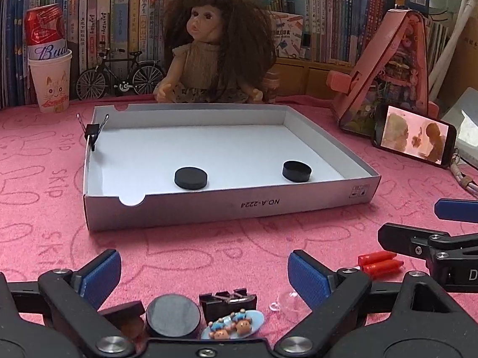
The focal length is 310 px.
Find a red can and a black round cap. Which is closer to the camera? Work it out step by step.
Red can: pixel (44, 22), depth ≈ 39.0 cm
Black round cap: pixel (296, 172), depth ≈ 34.7 cm
Depths: 34.7 < 39.0
Closer to the camera: black round cap
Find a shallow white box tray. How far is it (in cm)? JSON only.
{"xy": [242, 145], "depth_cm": 41.7}
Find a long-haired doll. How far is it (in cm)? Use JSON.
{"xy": [219, 40], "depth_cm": 47.6}
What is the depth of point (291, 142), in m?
0.447
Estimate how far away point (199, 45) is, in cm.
49.3
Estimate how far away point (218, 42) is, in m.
0.479
